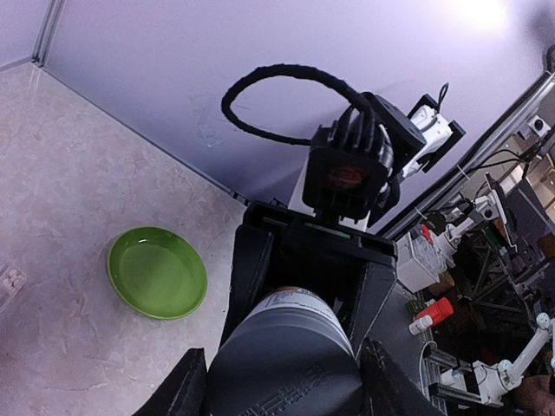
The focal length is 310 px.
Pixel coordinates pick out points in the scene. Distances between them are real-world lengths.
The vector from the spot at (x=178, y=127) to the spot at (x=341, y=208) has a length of 24 inches.
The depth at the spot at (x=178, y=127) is 26 inches.
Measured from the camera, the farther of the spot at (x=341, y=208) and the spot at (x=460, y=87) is the spot at (x=460, y=87).
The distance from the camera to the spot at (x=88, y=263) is 14 inches.
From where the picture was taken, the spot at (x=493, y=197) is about 22 inches away.
